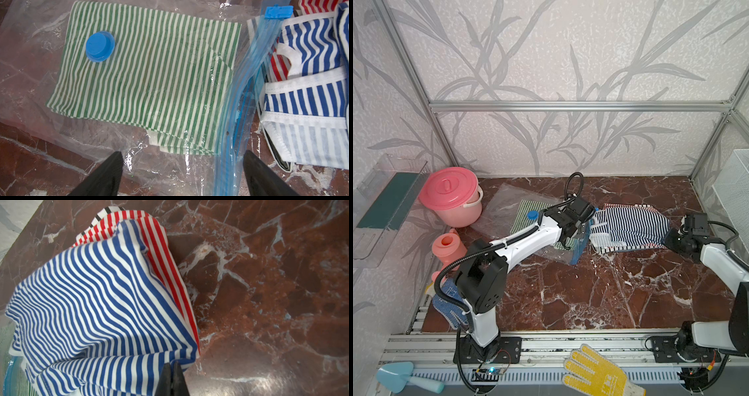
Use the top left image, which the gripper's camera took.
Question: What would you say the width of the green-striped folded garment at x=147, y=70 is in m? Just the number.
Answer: 0.189

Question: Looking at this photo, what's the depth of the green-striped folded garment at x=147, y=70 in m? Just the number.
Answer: 0.229

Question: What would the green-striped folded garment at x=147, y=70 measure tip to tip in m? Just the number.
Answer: 0.292

